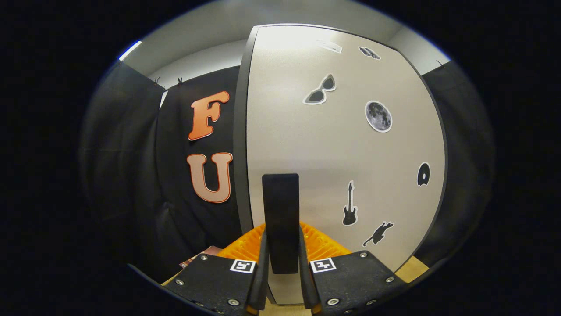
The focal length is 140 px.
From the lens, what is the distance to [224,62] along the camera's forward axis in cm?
73.0

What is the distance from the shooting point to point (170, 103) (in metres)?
0.707

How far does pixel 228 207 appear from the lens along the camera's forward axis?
2.356 ft

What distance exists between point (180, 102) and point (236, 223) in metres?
0.987

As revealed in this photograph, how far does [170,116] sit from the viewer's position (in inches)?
27.93

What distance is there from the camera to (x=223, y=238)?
737mm

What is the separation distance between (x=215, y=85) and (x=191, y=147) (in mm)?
473

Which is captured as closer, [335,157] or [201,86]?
[335,157]

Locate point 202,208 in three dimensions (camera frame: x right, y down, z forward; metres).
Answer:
(-0.501, 0.310, 0.733)

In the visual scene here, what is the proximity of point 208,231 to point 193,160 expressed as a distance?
0.527 metres

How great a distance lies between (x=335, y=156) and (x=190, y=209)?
95.3cm

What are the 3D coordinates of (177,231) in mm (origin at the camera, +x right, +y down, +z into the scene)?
(-719, 515, 648)

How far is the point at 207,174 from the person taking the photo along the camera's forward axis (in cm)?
71.5

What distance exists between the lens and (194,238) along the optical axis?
71.4 centimetres

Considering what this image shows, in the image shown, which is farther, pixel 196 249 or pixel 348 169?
pixel 196 249

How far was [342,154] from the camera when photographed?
0.512 ft

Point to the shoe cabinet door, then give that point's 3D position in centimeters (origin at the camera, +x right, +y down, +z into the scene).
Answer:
(332,145), at (5.4, -2.4, 15.6)
